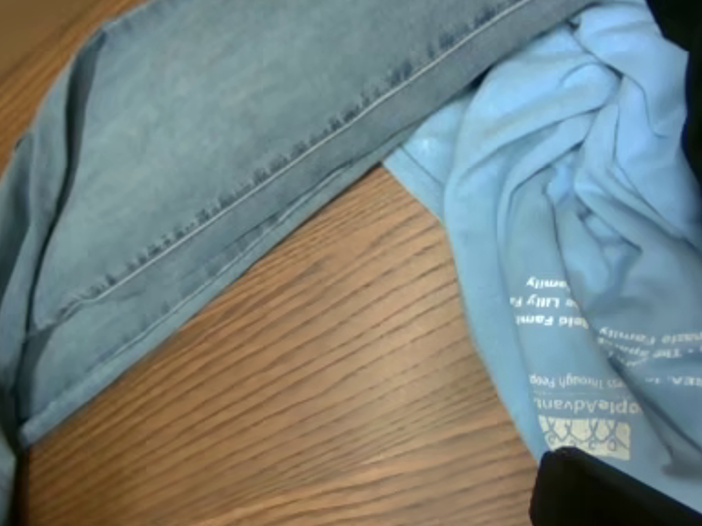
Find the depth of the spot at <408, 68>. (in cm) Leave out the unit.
35.4
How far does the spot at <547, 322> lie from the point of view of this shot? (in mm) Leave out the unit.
291
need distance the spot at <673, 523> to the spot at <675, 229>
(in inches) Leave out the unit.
10.1
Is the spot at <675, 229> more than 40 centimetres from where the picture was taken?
nope
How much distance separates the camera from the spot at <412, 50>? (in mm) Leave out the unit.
353
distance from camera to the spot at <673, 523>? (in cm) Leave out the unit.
7.3
